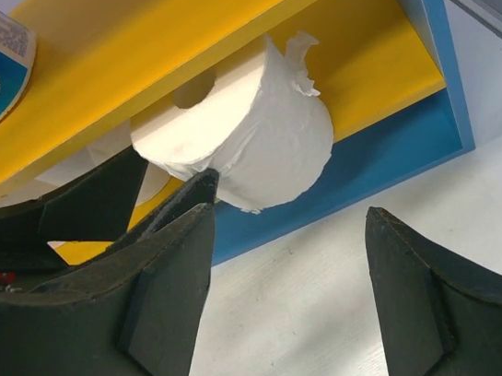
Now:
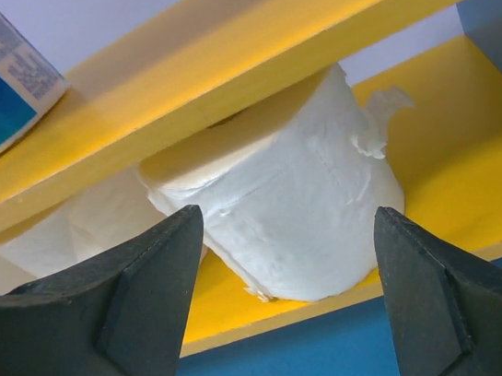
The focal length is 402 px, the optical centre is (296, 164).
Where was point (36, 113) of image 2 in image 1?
[27, 69]
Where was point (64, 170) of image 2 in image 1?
[98, 120]
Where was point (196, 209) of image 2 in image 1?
on the gripper
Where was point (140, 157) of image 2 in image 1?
[147, 103]
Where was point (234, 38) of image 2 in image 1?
[187, 10]
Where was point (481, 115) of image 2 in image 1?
[367, 16]
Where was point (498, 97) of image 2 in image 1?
out of view
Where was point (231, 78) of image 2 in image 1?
[200, 52]
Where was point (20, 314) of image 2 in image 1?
on the gripper
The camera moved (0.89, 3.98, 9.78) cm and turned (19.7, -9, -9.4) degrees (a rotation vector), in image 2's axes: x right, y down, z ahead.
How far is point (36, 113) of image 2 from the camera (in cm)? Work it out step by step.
In image 1: (27, 69)
Lens distortion: small
With the camera's turn undone = (27, 69) rotated by (-19.7, 9, 9.4) degrees = (124, 178)
Parallax in x = 124 - 36 = 88 px
Pixels from centre = 124 - 296 = -172 px
Depth = (focal length × move right - pixels from centre × move ahead) / parallax = (402 × 0.89 - (-172) × 9.78) / 88 = (357.78 - (-1682.16)) / 88 = 2039.94 / 88 = 23.2 cm
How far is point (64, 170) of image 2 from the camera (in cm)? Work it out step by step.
In image 1: (98, 120)
Lens distortion: small
With the camera's turn undone = (98, 120) rotated by (-19.7, 9, 9.4) degrees = (168, 233)
Parallax in x = 168 - 64 = 104 px
Pixels from centre = 168 - 296 = -128 px
Depth = (focal length × move right - pixels from centre × move ahead) / parallax = (402 × 0.89 - (-128) × 9.78) / 104 = (357.78 - (-1251.84)) / 104 = 1609.62 / 104 = 15.5 cm
